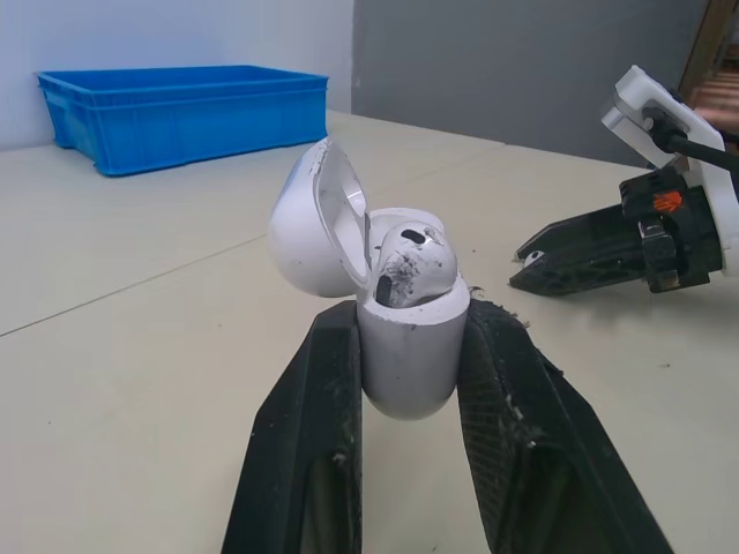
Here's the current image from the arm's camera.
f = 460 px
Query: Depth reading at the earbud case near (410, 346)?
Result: Around 0.076 m.
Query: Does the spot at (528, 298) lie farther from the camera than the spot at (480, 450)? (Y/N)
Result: Y
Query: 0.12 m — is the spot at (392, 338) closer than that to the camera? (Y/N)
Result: Y
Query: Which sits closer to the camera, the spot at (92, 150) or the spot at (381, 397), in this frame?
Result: The spot at (381, 397) sits closer.
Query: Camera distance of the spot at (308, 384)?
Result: Estimated at 0.067 m.
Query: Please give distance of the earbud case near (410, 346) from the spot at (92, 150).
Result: Just about 0.519 m.
